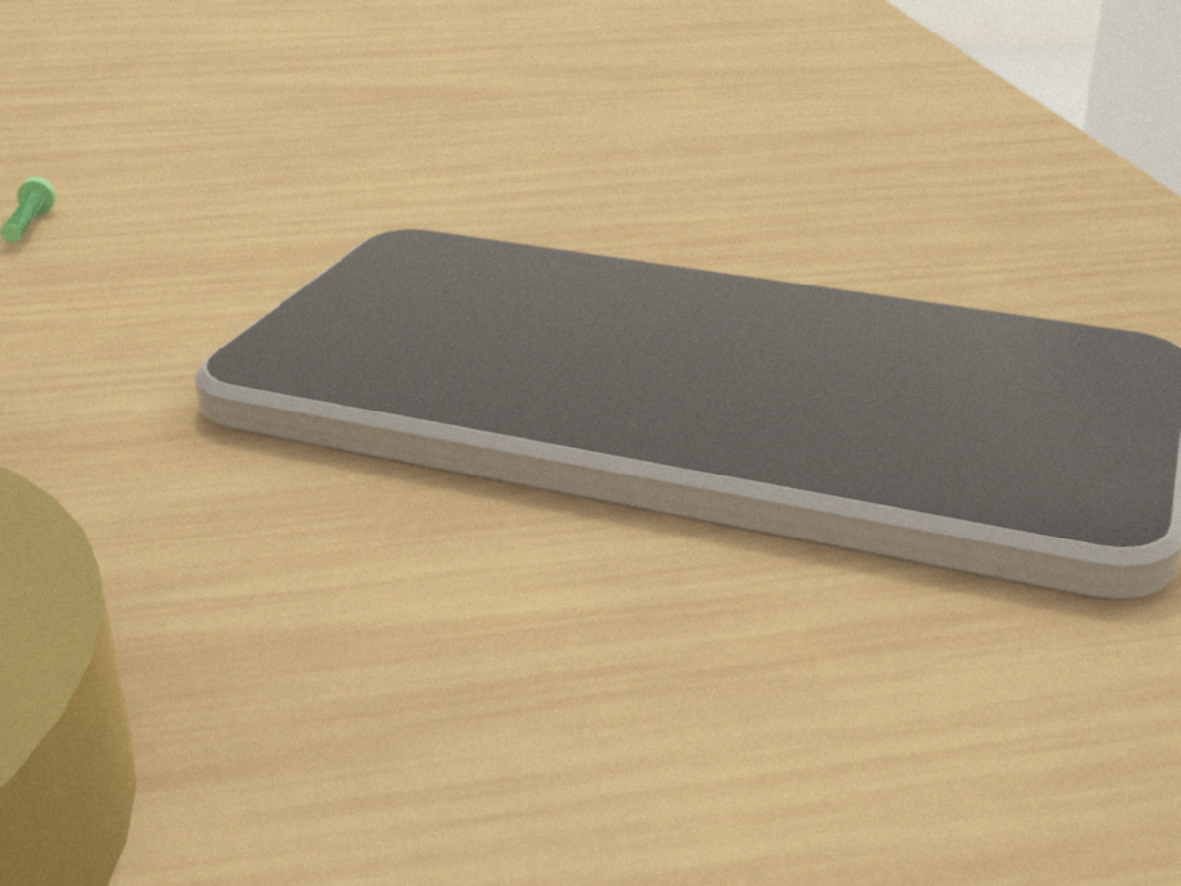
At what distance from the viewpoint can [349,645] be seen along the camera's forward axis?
7.70 inches

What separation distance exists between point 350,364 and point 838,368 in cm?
7.7

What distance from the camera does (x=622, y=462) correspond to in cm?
22.0

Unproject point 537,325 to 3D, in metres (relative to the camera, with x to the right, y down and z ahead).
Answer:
(-0.009, -0.020, 0.259)

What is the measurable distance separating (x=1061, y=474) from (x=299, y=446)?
0.372 ft

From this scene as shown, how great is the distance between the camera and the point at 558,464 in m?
0.223

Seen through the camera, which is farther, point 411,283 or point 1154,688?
point 411,283

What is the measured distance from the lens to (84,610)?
6.33 inches

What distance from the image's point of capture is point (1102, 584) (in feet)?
0.659

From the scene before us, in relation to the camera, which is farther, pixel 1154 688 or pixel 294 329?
pixel 294 329

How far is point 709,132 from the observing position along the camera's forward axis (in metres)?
0.375

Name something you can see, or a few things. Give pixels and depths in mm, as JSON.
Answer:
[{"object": "bolt", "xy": [30, 206], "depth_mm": 318}]

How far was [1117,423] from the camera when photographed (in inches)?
9.01

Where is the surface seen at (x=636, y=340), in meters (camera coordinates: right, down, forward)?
(0.008, -0.017, 0.254)

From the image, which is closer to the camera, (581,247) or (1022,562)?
(1022,562)

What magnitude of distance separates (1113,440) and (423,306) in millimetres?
115

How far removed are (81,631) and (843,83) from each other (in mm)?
303

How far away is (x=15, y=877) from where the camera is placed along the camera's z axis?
14.2 cm
